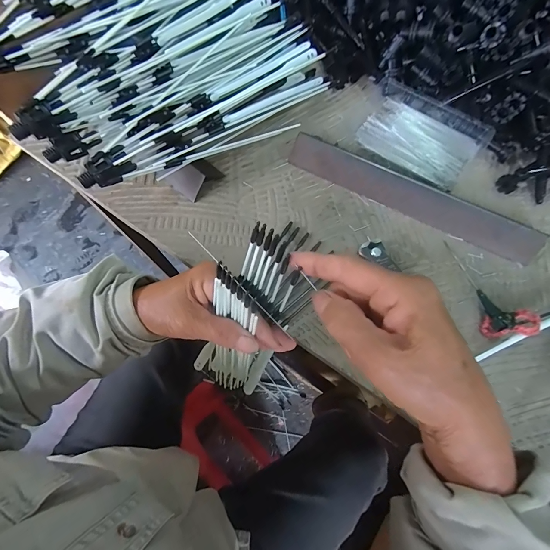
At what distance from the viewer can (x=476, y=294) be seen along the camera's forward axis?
12.86 inches

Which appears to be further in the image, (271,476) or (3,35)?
(271,476)

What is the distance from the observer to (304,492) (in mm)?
429

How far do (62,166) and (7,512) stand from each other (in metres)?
0.344

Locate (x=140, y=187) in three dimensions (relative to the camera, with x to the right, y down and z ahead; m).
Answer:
(-0.155, -0.101, 0.369)

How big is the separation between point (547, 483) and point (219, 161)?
0.385m

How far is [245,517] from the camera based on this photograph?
16.78 inches

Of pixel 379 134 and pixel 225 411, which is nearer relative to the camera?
pixel 379 134

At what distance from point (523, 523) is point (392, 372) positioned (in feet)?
0.281

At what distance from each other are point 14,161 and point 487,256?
1.759 m

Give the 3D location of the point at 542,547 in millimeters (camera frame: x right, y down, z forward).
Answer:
(122, 124, 146)

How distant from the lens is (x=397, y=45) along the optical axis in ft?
1.296

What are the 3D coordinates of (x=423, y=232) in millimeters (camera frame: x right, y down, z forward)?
(165, -48, 355)

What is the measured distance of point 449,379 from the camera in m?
0.151

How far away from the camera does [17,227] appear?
1.323 metres

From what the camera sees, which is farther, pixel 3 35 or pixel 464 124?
pixel 464 124

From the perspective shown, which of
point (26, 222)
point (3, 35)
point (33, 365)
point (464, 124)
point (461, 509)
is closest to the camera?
point (461, 509)

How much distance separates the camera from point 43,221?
1.322m

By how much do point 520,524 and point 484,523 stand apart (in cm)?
1.5

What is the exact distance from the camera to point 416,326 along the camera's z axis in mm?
156

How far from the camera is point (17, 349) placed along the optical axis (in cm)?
26.1

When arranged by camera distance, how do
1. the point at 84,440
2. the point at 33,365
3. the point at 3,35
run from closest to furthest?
the point at 33,365, the point at 3,35, the point at 84,440

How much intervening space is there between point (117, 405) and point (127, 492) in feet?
0.784
